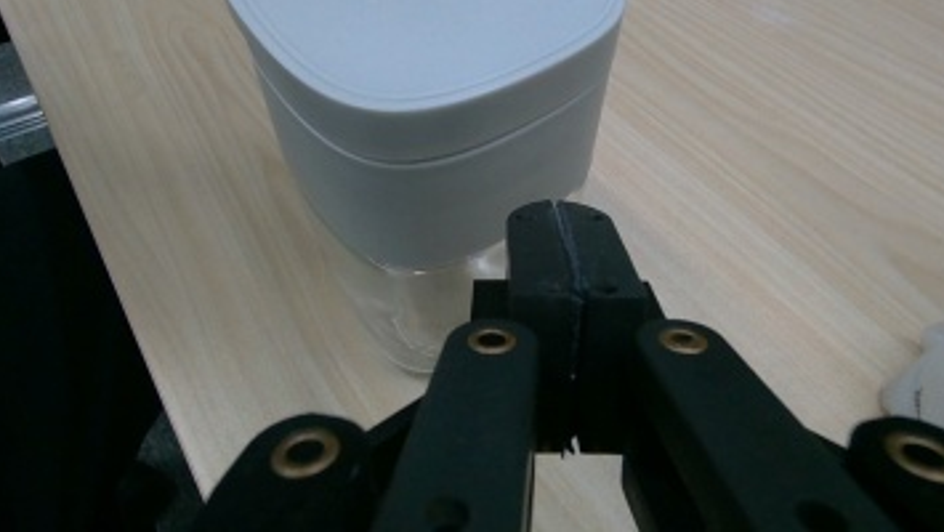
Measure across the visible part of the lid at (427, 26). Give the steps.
Actual size ~ 7.0 cm
Endpoints: (245, 26), (612, 26)
Size in the image = 612 - 245 = 367 px
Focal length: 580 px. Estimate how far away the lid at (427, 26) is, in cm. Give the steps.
Distance = focal length * actual size / size in the image = 580 * 7.0 / 367 = 11.1 cm
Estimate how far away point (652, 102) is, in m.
0.274
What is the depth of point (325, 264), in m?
0.210
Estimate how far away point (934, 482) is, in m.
0.053
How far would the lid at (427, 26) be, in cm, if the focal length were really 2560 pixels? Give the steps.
Distance = focal length * actual size / size in the image = 2560 * 7.0 / 367 = 48.8 cm
